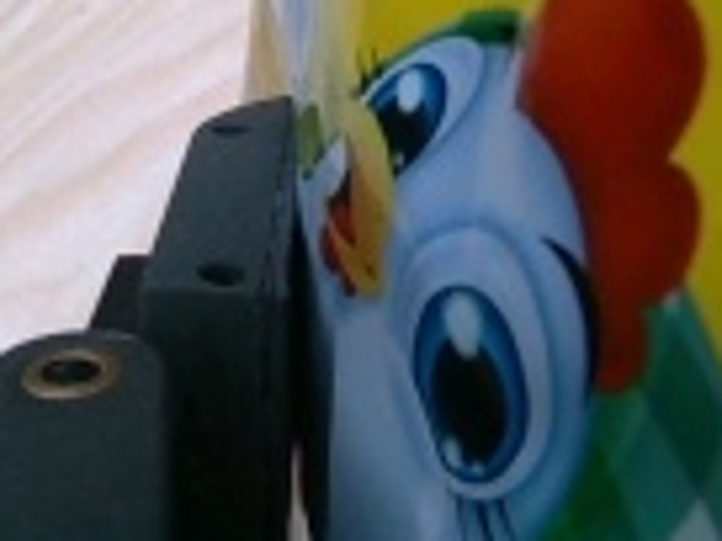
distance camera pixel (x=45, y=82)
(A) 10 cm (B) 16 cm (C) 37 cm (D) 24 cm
D
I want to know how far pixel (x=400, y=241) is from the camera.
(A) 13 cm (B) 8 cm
B
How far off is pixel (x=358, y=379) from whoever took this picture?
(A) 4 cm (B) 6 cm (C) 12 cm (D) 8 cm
D
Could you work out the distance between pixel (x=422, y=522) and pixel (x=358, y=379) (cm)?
1 cm
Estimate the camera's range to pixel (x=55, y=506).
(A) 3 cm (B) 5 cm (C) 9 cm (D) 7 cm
D
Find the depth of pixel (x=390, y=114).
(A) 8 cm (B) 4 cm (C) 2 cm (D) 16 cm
A
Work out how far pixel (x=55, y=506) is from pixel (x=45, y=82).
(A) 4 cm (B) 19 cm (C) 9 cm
B
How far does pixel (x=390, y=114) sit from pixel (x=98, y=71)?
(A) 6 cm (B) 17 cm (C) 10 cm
B
